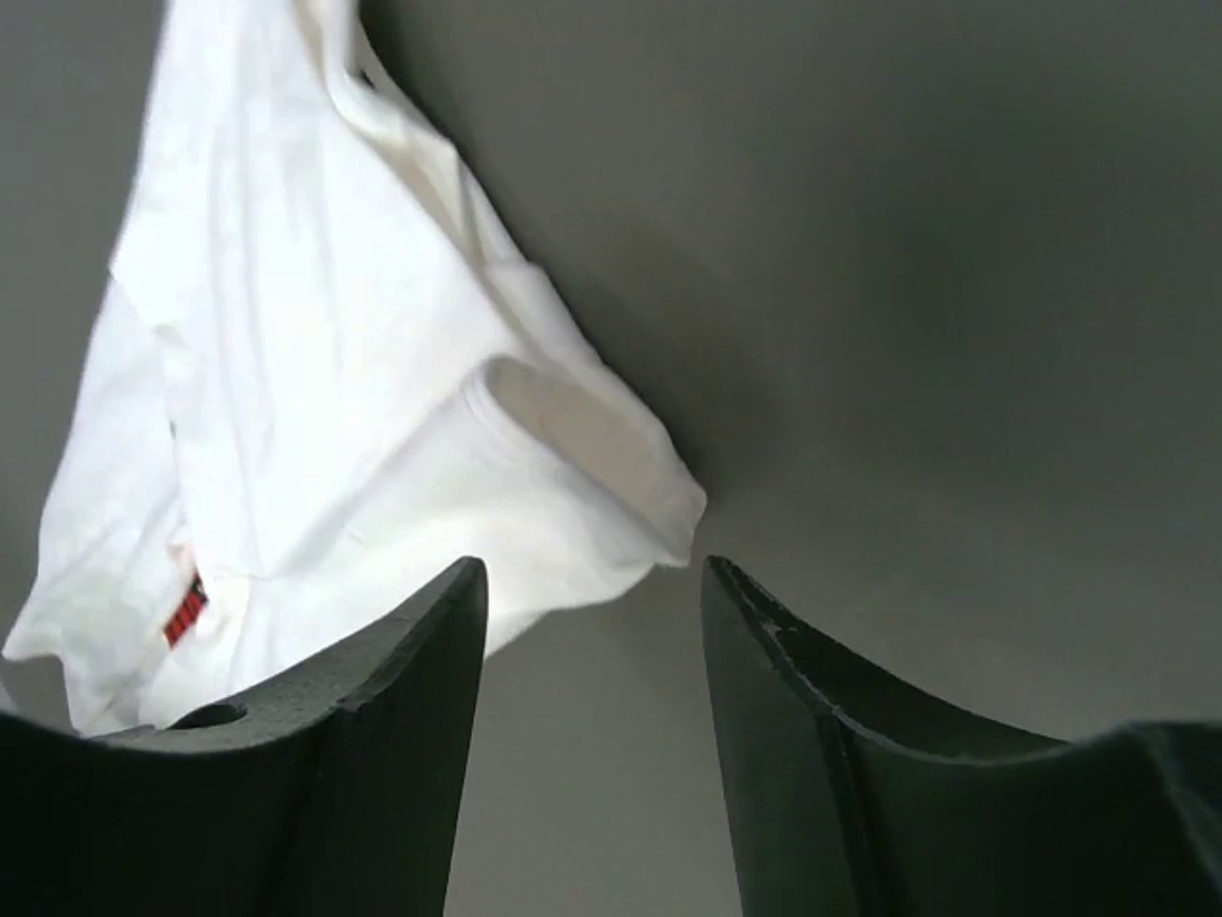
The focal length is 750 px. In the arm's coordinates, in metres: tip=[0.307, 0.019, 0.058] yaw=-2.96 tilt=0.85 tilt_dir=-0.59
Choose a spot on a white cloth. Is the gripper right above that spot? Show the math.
White cloth: pixel (340, 396)
Spot straight below the gripper: (722, 497)
Error right in the picture ≈ -0.141 m
Error up in the picture ≈ 0.007 m
Picture right, in the arm's axes = (cos(yaw), sin(yaw)) = (cos(-2.96), sin(-2.96)) = (-0.984, -0.181)
Picture up, in the arm's axes = (-sin(yaw), cos(yaw)) = (0.181, -0.984)
Move = error right × picture right + error up × picture up = -0.141 × (-0.984, -0.181) + 0.007 × (0.181, -0.984) = (0.140, 0.019) m
Goal = tip + move = (0.307, 0.019) + (0.140, 0.019) = (0.447, 0.038) m
Distance to move = √(0.140² + 0.019²) = 0.141 m
Lined up (within 0.02 m)? 0.141 ≥ 0.02, so no
